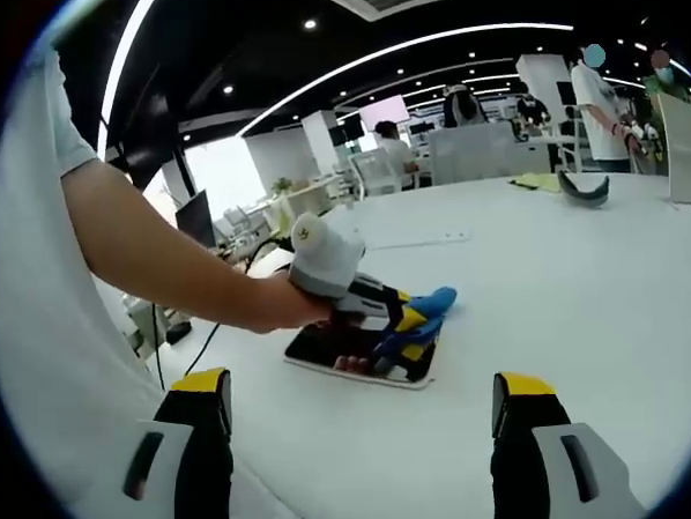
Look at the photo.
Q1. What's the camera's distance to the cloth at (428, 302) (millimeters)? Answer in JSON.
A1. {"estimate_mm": 305}

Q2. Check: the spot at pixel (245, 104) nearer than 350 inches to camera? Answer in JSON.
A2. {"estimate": true}

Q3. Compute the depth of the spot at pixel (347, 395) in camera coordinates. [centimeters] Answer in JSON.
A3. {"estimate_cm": 25.8}

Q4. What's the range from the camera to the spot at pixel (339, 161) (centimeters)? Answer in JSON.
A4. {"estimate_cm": 527.4}

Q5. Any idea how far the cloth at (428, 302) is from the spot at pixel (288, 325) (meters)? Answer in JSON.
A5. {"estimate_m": 0.180}

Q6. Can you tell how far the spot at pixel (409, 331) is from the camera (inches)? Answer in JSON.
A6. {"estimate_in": 11.9}

